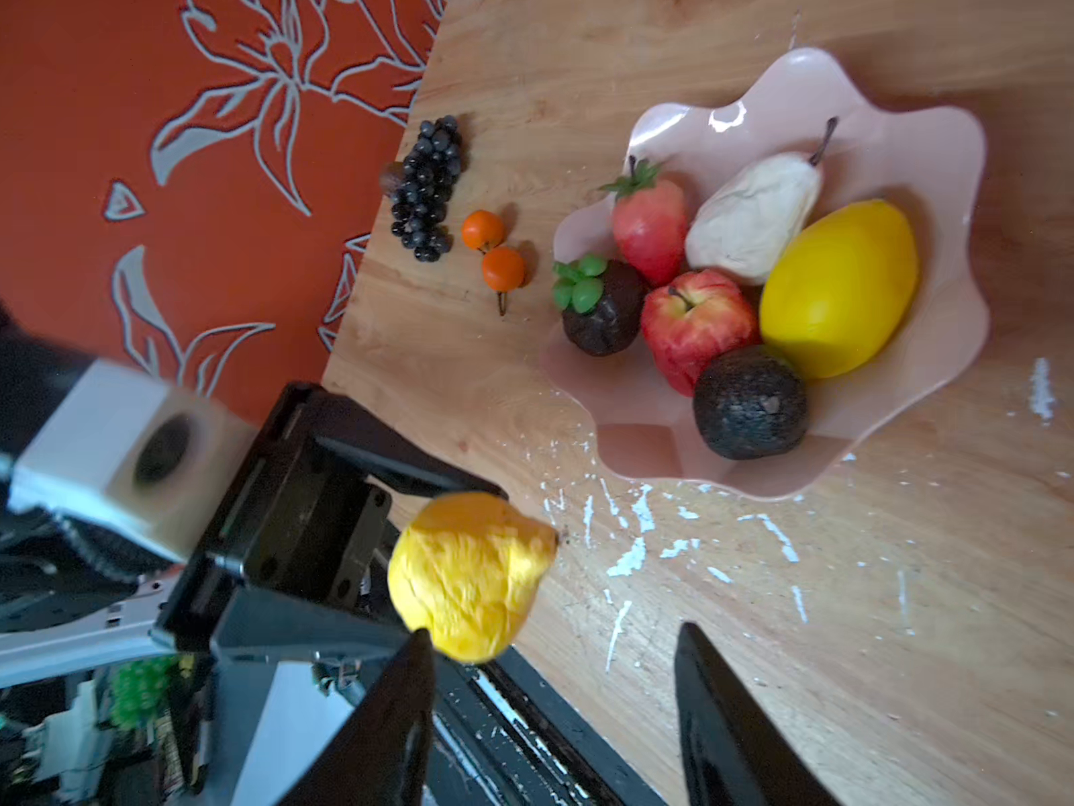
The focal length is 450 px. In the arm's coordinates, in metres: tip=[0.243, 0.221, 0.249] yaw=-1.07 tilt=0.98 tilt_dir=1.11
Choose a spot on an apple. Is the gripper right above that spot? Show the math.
Apple: at (694, 328)
Going straight down, the gripper lands at: (805, 568)
Error right in the image ~ -0.024 m
Error up in the image ~ 0.125 m
Image right, in the arm's axes = (cos(yaw), sin(yaw)) = (cos(-1.07), sin(-1.07)) = (0.480, -0.877)
Image up, in the arm's axes = (-sin(yaw), cos(yaw)) = (0.877, 0.480)
Move = error right * image right + error up * image up = -0.024 * (0.480, -0.877) + 0.125 * (0.877, 0.480) = (0.098, 0.081) m
New position = tip + move = (0.243, 0.221) + (0.098, 0.081) = (0.341, 0.302) m
Distance to move = sqrt(0.098**2 + 0.081**2) = 0.127 m
Lined up (within 0.02 m)? 0.127 >= 0.02, so no
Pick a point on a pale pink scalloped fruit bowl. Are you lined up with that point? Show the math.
Pale pink scalloped fruit bowl: at (959, 140)
Going straight down, the gripper lands at: (805, 568)
Error right in the image ~ 0.103 m
Error up in the image ~ 0.182 m
Image right, in the arm's axes = (cos(yaw), sin(yaw)) = (cos(-1.07), sin(-1.07)) = (0.480, -0.877)
Image up, in the arm's axes = (-sin(yaw), cos(yaw)) = (0.877, 0.480)
Move = error right * image right + error up * image up = 0.103 * (0.480, -0.877) + 0.182 * (0.877, 0.480) = (0.209, -0.003) m
New position = tip + move = (0.243, 0.221) + (0.209, -0.003) = (0.452, 0.218) m
Distance to move = sqrt(0.209**2 + (-0.003)**2) = 0.209 m
Lined up (within 0.02 m)? 0.209 >= 0.02, so no
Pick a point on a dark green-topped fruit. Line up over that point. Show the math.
Dark green-topped fruit: at (600, 307)
Going straight down, the gripper lands at: (805, 568)
Error right in the image ~ -0.079 m
Error up in the image ~ 0.149 m
Image right, in the arm's axes = (cos(yaw), sin(yaw)) = (cos(-1.07), sin(-1.07)) = (0.480, -0.877)
Image up, in the arm's axes = (-sin(yaw), cos(yaw)) = (0.877, 0.480)
Move = error right * image right + error up * image up = -0.079 * (0.480, -0.877) + 0.149 * (0.877, 0.480) = (0.093, 0.141) m
New position = tip + move = (0.243, 0.221) + (0.093, 0.141) = (0.336, 0.362) m
Distance to move = sqrt(0.093**2 + 0.141**2) = 0.169 m
Already lined up (within 0.02 m)? 0.169 >= 0.02, so no
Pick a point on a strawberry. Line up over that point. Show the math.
Strawberry: at (649, 224)
Going straight down, the gripper lands at: (805, 568)
Error right in the image ~ -0.046 m
Error up in the image ~ 0.197 m
Image right, in the arm's axes = (cos(yaw), sin(yaw)) = (cos(-1.07), sin(-1.07)) = (0.480, -0.877)
Image up, in the arm's axes = (-sin(yaw), cos(yaw)) = (0.877, 0.480)
Move = error right * image right + error up * image up = -0.046 * (0.480, -0.877) + 0.197 * (0.877, 0.480) = (0.151, 0.135) m
New position = tip + move = (0.243, 0.221) + (0.151, 0.135) = (0.394, 0.356) m
Distance to move = sqrt(0.151**2 + 0.135**2) = 0.203 m
Already lined up (within 0.02 m)? 0.203 >= 0.02, so no
